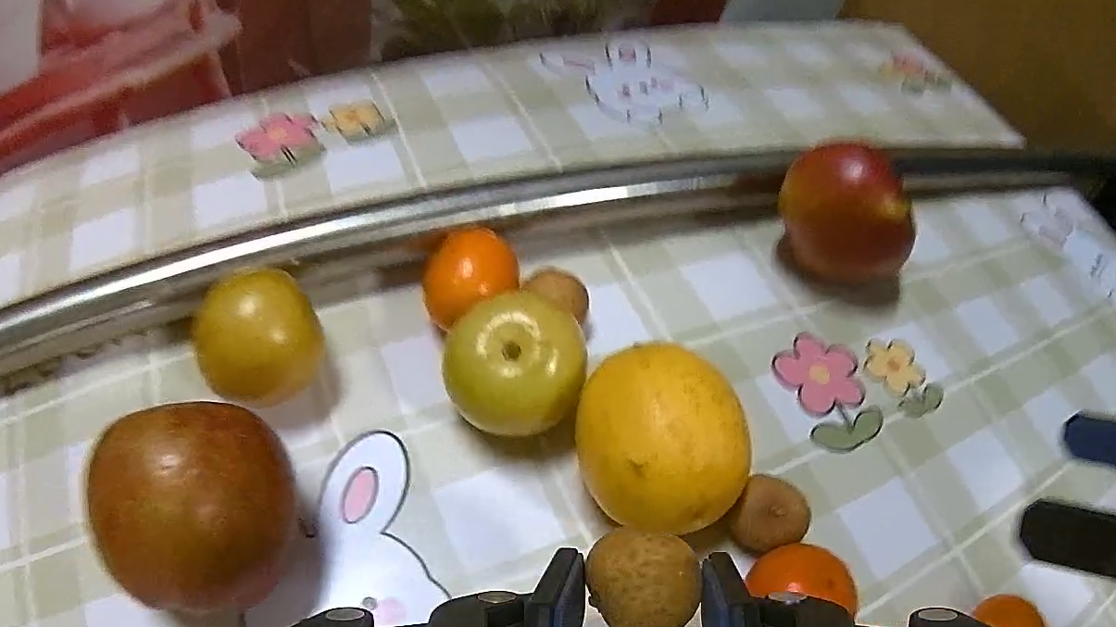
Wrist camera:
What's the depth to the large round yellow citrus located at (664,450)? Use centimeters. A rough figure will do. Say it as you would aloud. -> Nineteen centimetres.
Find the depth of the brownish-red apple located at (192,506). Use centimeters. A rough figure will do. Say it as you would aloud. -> Fifteen centimetres.
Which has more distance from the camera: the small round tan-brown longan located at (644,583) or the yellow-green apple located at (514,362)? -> The yellow-green apple.
